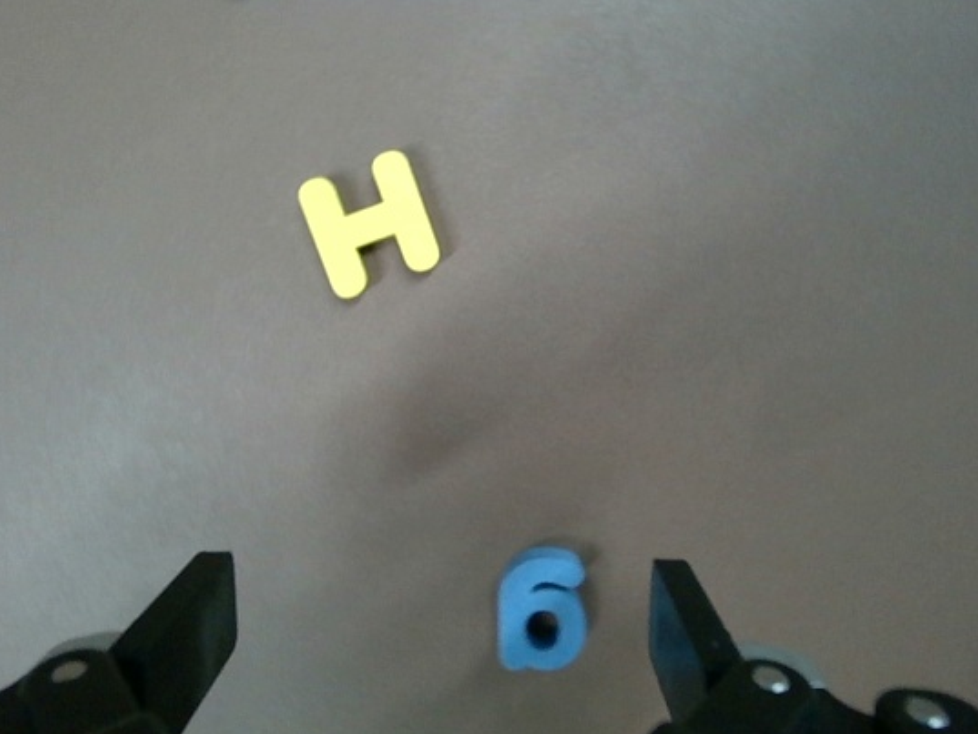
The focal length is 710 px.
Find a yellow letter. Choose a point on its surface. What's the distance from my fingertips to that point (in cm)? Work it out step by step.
Where the fingertips would meet: pixel (444, 593), depth ≈ 16.4 cm
Yellow letter: pixel (343, 232), depth ≈ 18.2 cm
Forward = object depth - fingertip depth = 18.2 - 16.4 = 1.8 cm
Right of the fingertips ≈ -2.7 cm
Down from the fingertips ≈ -8.7 cm
Total distance = sqrt(forward^2 + right^2 + down^2) = sqrt(1.8^2 + (-2.7)^2 + (-8.7)^2) = 9.3 cm
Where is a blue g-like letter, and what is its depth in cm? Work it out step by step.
Location: (541, 609)
Edge pixels: (541, 547), (541, 669)
Span in the image = 669 - 547 = 122 px
Physical span ≈ 3.3 cm
Distance = focal length * physical span / span in the image = 710 * 3.3 / 122 = 19.2 cm
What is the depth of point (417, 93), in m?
0.186
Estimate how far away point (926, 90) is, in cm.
18.7
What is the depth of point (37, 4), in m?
0.183
